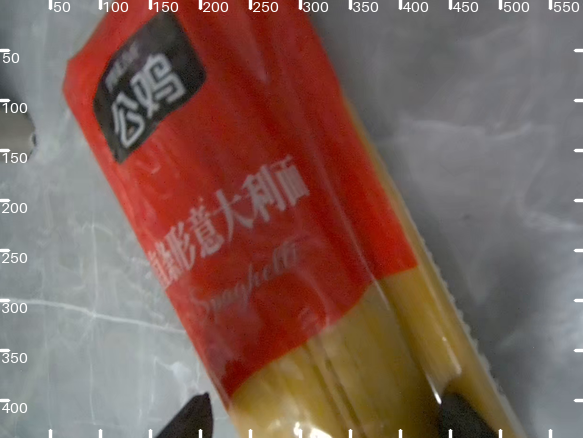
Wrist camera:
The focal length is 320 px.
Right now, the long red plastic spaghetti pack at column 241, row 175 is 0.067m from the gripper tips.
